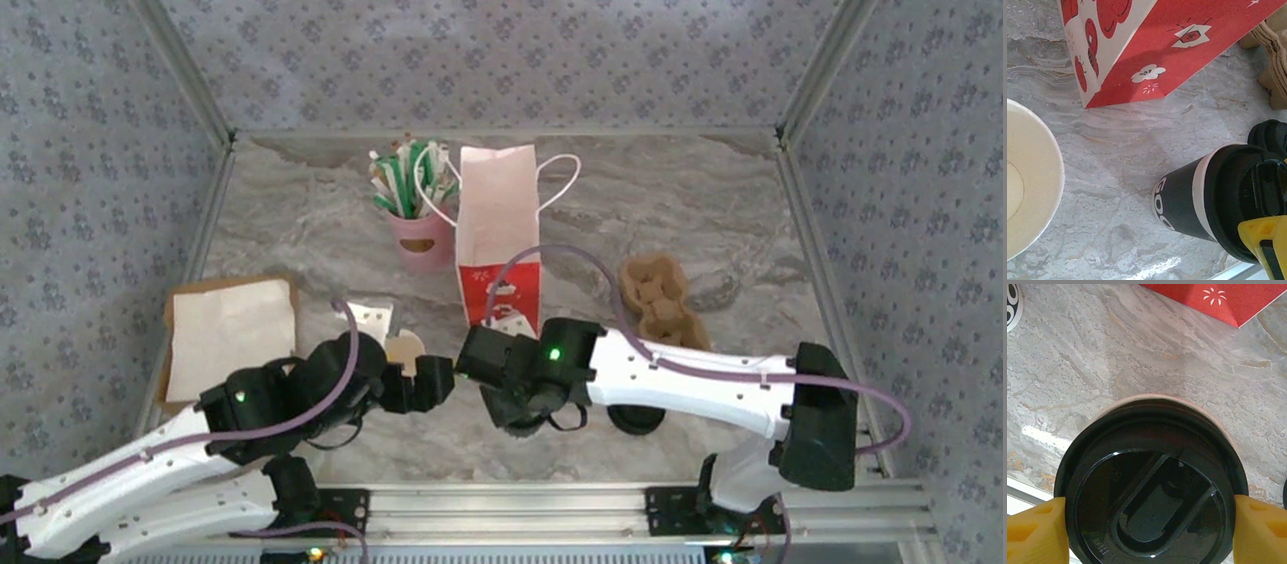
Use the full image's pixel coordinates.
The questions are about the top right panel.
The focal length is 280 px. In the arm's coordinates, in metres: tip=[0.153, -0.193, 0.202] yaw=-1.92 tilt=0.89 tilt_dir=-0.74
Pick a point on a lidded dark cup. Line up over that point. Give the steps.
Lidded dark cup: pixel (1213, 197)
Spot straight below the gripper: (1049, 229)
Error right in the image ~ 0.095 m
Error up in the image ~ 0.022 m
Image right, in the arm's axes = (cos(yaw), sin(yaw)) = (cos(-1.92), sin(-1.92)) = (-0.342, -0.940)
Image up, in the arm's axes = (-sin(yaw), cos(yaw)) = (0.940, -0.342)
Move = error right * image right + error up * image up = 0.095 * (-0.342, -0.940) + 0.022 * (0.940, -0.342) = (-0.012, -0.097) m
Goal = tip + move = (0.153, -0.193) + (-0.012, -0.097) = (0.141, -0.290) m
Length of the move = sqrt((-0.012)**2 + (-0.097)**2) = 0.098 m
Lined up before the move (within 0.02 m)? 0.098 >= 0.02, so no
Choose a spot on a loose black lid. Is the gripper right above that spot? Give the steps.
Loose black lid: pixel (1276, 140)
Spot straight below the gripper: (1049, 229)
Error right in the image ~ 0.274 m
Error up in the image ~ 0.112 m
Image right, in the arm's axes = (cos(yaw), sin(yaw)) = (cos(-1.92), sin(-1.92)) = (-0.342, -0.940)
Image up, in the arm's axes = (-sin(yaw), cos(yaw)) = (0.940, -0.342)
Move = error right * image right + error up * image up = 0.274 * (-0.342, -0.940) + 0.112 * (0.940, -0.342) = (0.012, -0.296) m
Goal = tip + move = (0.153, -0.193) + (0.012, -0.296) = (0.165, -0.489) m
Length of the move = sqrt(0.012**2 + (-0.296)**2) = 0.296 m
Lined up (within 0.02 m)? 0.296 >= 0.02, so no
